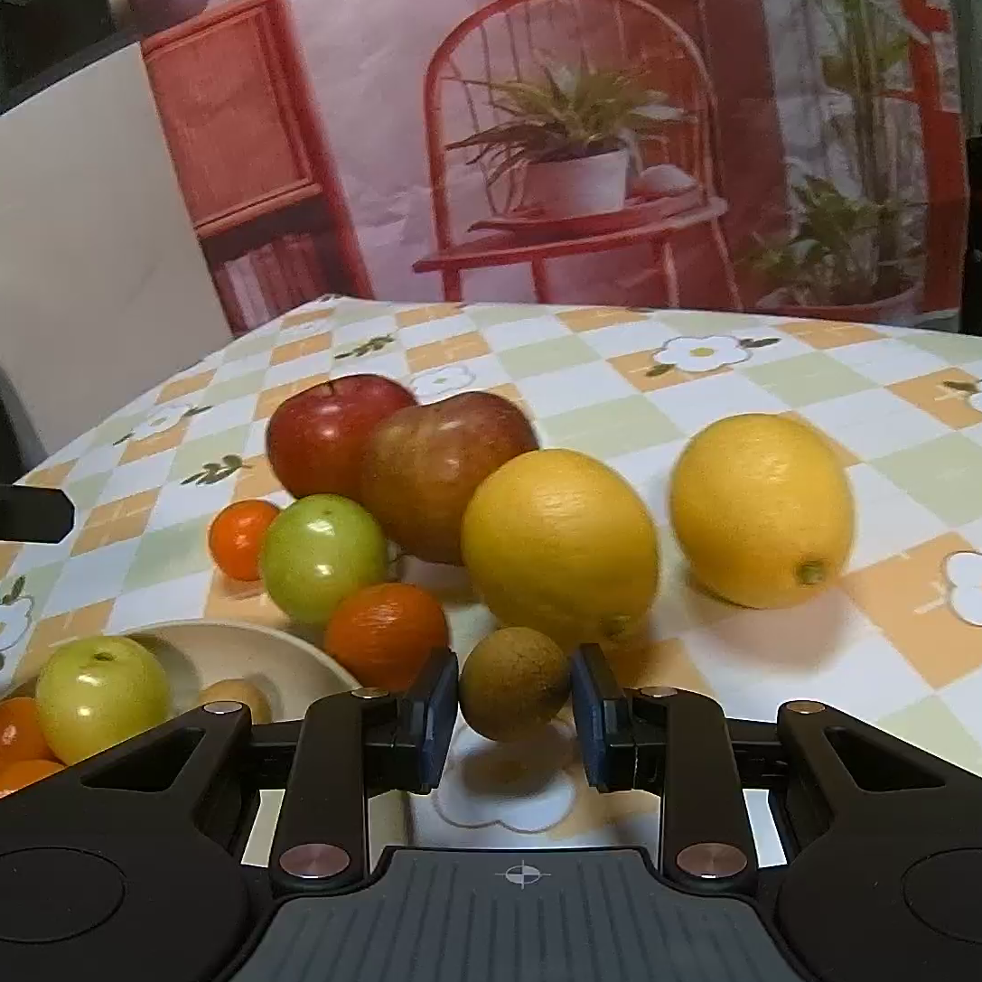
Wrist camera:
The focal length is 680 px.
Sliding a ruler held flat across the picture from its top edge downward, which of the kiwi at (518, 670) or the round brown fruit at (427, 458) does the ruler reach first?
the round brown fruit

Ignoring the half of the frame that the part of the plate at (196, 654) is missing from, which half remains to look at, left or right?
left

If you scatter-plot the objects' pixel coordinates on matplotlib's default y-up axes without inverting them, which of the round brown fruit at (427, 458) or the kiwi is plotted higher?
the kiwi

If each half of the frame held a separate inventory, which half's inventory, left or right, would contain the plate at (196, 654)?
left

